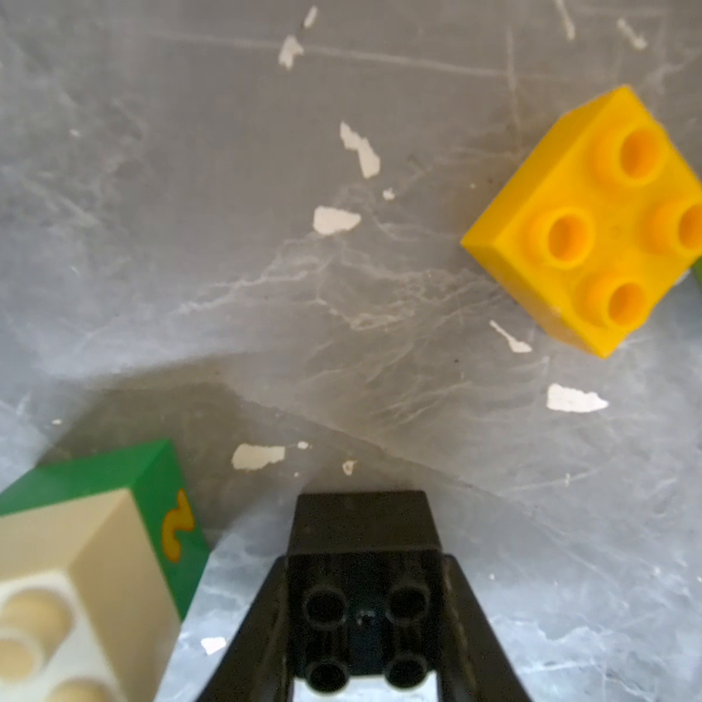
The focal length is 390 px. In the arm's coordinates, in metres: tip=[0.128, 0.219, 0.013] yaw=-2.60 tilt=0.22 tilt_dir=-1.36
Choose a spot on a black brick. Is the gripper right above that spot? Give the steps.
Black brick: pixel (362, 523)
Going straight down, the gripper lands at: (362, 575)
Gap right in the image ≈ 0.000 m
Gap up in the image ≈ 0.017 m
Image right, in the arm's axes = (cos(yaw), sin(yaw)) = (cos(-2.60), sin(-2.60)) = (-0.857, -0.516)
Image up, in the arm's axes = (-sin(yaw), cos(yaw)) = (0.516, -0.857)
Move = gap right * image right + gap up * image up = 0.000 * (-0.857, -0.516) + 0.017 * (0.516, -0.857) = (0.009, -0.015) m
Goal = tip + move = (0.128, 0.219) + (0.009, -0.015) = (0.137, 0.204) m
Distance to move = sqrt(0.009^2 + (-0.015)^2) = 0.017 m
Lined up (within 0.02 m)? 0.017 < 0.02, so yes
